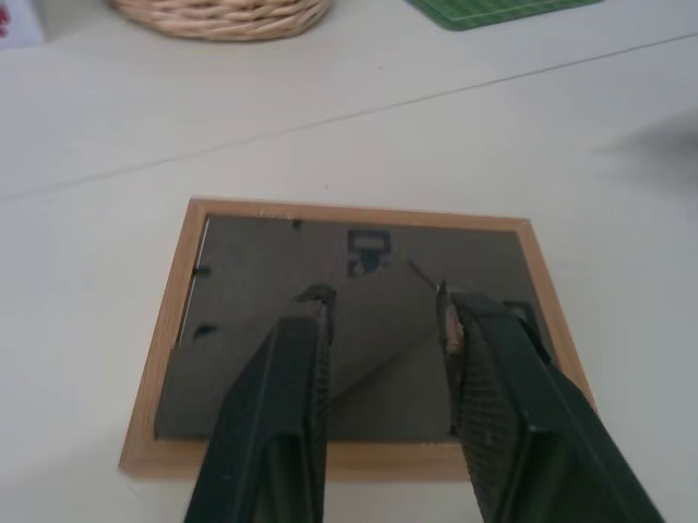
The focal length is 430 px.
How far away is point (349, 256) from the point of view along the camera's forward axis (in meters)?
0.187

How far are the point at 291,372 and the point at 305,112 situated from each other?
24.6 cm

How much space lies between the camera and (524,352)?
2.69 inches

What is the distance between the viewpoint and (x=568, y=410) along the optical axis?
6.3 cm

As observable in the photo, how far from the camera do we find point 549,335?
17.3 cm

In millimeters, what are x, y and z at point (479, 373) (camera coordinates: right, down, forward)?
(22, 19, 72)

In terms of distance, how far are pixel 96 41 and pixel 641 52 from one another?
1.483 ft

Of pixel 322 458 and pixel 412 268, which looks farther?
pixel 412 268

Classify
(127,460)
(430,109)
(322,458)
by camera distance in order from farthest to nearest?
(430,109)
(127,460)
(322,458)

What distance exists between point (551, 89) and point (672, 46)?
0.171m

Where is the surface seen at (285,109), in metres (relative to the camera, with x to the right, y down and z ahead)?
(-0.042, -0.101, 0.282)

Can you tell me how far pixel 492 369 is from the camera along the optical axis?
0.067m

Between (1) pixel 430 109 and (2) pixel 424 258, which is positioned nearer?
(2) pixel 424 258

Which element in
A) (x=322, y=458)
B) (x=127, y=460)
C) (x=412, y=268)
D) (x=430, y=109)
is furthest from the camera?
(x=430, y=109)

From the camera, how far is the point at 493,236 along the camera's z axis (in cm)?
20.2

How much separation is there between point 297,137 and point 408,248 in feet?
0.389

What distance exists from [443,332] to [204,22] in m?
0.307

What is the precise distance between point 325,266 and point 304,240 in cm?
1.7

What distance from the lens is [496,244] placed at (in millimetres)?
199

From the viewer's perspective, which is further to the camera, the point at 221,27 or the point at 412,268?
the point at 221,27

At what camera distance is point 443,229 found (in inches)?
7.94

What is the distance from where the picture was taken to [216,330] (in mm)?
157

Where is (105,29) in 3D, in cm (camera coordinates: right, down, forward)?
(-18.4, -17.6, 31.9)
